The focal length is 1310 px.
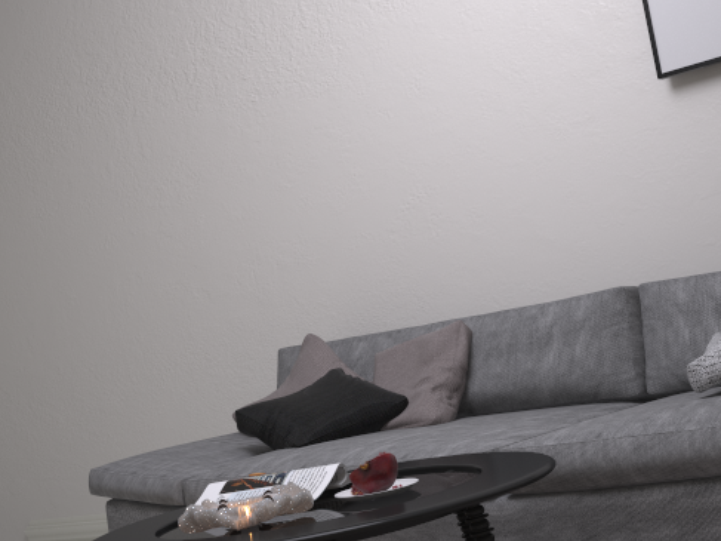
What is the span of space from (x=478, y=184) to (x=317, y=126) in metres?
0.76

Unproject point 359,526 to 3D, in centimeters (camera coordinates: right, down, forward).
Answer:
(0, 42, 216)

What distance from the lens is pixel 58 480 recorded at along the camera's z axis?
608 cm

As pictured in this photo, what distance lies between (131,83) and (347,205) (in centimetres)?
128

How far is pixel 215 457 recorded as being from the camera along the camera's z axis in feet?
13.3

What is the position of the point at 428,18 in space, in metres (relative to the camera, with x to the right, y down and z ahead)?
(0.24, -0.88, 4.55)

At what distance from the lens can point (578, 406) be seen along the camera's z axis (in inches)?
148

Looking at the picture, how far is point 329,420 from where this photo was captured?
3.89 meters

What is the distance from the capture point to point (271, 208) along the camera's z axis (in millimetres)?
5096

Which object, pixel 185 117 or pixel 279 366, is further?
pixel 185 117

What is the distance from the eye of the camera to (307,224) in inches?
196

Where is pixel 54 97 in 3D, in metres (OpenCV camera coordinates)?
(-1.37, -0.78, 5.89)

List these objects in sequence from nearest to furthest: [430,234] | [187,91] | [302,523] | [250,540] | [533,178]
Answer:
[250,540]
[302,523]
[533,178]
[430,234]
[187,91]

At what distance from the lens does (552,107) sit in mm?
4257

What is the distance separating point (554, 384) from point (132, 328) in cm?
238

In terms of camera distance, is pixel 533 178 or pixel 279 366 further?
pixel 279 366

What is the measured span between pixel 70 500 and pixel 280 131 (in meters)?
2.12

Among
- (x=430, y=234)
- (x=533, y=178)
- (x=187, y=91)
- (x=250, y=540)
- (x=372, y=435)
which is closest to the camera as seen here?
(x=250, y=540)

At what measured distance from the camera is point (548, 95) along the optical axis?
4.27m

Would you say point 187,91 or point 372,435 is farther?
point 187,91

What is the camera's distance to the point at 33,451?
243 inches

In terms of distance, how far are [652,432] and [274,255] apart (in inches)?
97.5

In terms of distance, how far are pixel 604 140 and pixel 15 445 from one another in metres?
3.43
